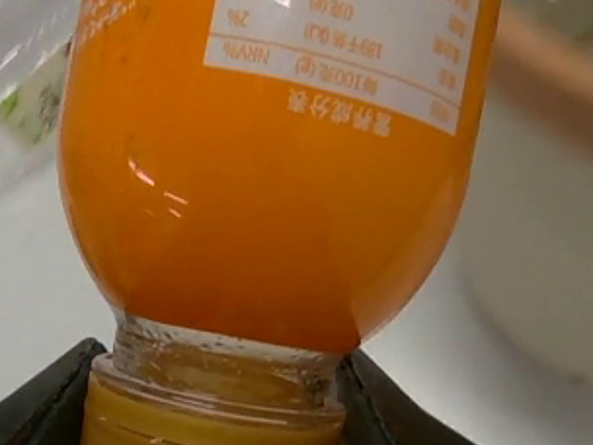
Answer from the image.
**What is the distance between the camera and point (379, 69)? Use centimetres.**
10.4

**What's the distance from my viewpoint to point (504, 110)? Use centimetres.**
21.8

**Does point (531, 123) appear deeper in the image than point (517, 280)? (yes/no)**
No.

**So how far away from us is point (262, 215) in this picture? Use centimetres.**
10.1

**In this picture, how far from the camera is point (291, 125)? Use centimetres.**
10.0

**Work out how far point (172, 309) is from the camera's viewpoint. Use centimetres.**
10.6

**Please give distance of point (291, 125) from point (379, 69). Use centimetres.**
1.4

